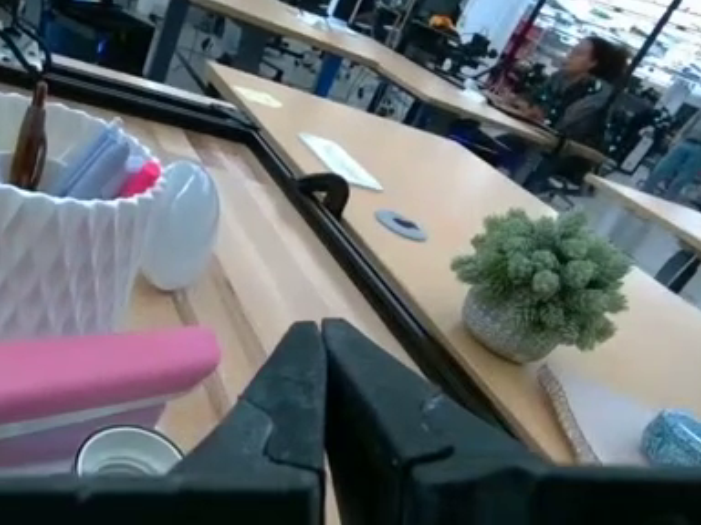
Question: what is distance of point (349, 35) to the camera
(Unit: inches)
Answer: Point (349, 35) sits about 119.1 inches away.

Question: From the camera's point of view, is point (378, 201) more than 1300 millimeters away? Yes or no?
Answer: no

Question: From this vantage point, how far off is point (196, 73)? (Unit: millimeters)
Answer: 3533 millimeters from the camera.

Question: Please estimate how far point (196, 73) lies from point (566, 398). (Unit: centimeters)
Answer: Somewhere around 344.3 centimeters.

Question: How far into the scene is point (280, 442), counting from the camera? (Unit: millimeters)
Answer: Close to 62 millimeters.

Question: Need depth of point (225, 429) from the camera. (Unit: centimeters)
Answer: Its depth is about 6.5 centimeters.

